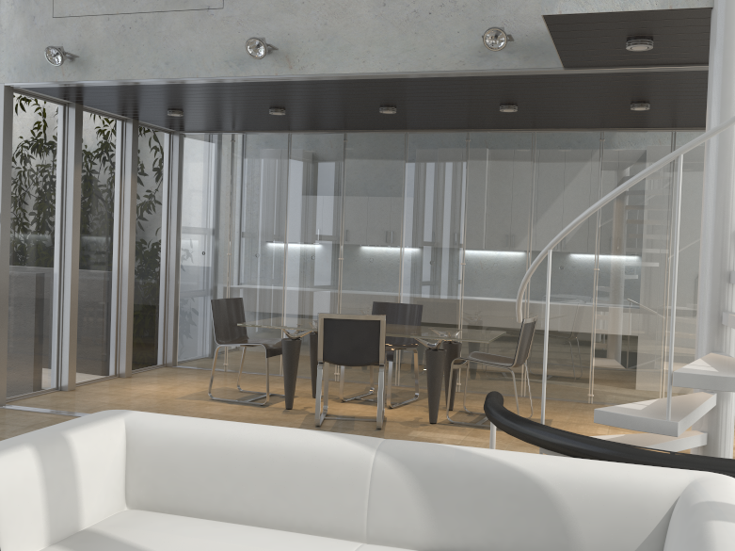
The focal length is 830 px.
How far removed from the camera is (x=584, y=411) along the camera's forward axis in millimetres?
7794

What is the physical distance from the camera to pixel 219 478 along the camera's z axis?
10.6 feet

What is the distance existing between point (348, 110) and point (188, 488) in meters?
4.95

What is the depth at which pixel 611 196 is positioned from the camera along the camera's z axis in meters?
3.48

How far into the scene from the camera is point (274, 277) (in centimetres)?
926

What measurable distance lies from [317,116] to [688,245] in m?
3.75

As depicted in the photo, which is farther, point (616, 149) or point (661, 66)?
point (616, 149)

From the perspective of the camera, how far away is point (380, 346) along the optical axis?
6659mm

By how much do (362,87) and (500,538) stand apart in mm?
4327

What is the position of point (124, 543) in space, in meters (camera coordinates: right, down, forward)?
(-0.84, 0.93, 2.92)

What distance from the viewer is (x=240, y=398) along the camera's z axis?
782cm

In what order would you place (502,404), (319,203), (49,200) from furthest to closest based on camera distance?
(319,203), (49,200), (502,404)

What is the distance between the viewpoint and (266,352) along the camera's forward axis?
7489mm

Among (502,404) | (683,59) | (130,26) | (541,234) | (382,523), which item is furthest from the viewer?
(541,234)

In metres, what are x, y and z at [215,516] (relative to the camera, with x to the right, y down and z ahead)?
(-0.59, 0.93, 3.25)

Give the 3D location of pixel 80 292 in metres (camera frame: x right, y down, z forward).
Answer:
(-2.80, 0.16, 8.20)

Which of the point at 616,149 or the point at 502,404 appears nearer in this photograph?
the point at 502,404

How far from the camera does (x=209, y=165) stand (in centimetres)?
946

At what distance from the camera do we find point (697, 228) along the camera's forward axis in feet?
25.8

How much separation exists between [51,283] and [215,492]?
518 centimetres

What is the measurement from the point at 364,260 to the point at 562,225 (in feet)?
6.88

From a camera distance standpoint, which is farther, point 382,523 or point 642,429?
point 642,429

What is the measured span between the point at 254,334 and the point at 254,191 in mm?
1591
